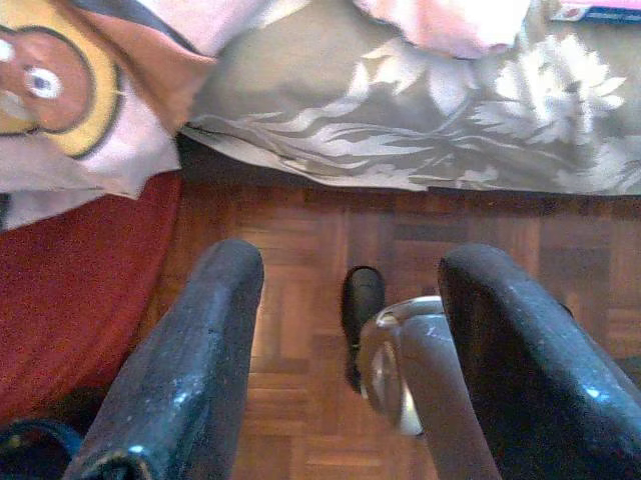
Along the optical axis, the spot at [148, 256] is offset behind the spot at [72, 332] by 4.3 in.
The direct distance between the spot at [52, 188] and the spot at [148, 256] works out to 12.1 in.
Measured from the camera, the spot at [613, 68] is 11.0 in away.
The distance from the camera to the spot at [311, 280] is 26.7 in.
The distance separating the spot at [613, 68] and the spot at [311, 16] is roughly 8.4 in.
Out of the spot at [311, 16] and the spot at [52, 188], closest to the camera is the spot at [311, 16].
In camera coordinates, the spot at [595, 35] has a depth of 10.4 in.
